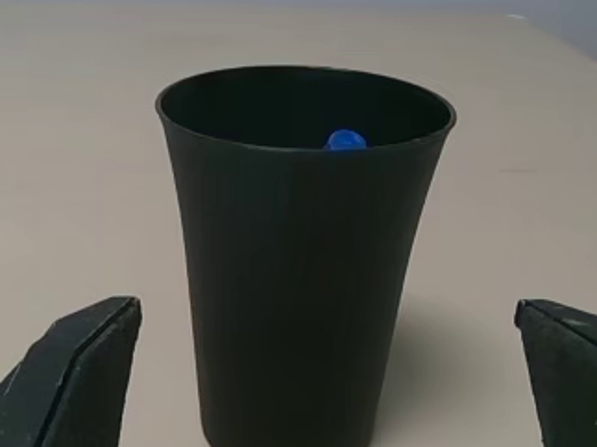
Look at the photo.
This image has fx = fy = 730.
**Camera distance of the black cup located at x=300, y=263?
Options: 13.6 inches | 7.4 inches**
7.4 inches

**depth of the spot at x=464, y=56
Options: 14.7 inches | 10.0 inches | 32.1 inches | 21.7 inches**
32.1 inches

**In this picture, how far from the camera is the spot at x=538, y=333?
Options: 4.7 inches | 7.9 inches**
4.7 inches

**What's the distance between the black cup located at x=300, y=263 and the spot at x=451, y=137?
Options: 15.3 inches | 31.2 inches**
15.3 inches

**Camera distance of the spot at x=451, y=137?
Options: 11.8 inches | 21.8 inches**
21.8 inches

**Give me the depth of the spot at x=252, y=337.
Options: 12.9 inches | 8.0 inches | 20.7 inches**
8.0 inches

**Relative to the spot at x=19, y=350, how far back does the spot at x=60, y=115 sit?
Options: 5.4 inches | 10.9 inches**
10.9 inches

